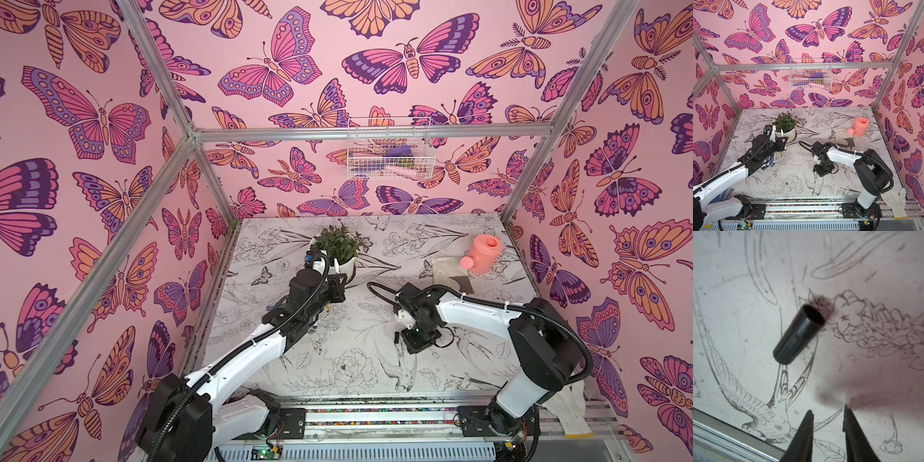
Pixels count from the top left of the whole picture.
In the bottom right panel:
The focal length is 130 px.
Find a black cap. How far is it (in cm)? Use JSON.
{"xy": [800, 335], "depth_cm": 6.4}
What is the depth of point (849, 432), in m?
0.08
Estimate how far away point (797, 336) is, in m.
0.06
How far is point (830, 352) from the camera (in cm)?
8.1
